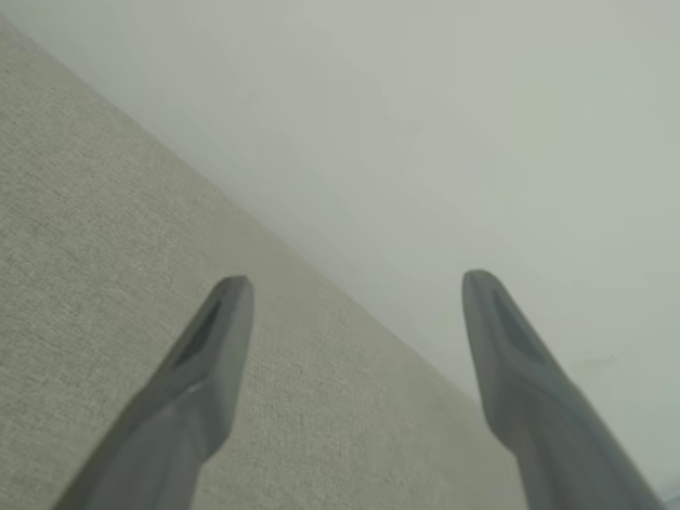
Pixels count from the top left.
How far away does the surface at x=344, y=231 sit from the point where this was shot?
A. 68 cm B. 48 cm C. 34 cm D. 96 cm
A

Find the depth of the surface at x=22, y=330.
A. 33 cm B. 23 cm C. 48 cm D. 16 cm
B

distance from camera to the surface at x=323, y=158?
A. 15 cm B. 62 cm C. 8 cm D. 31 cm
B

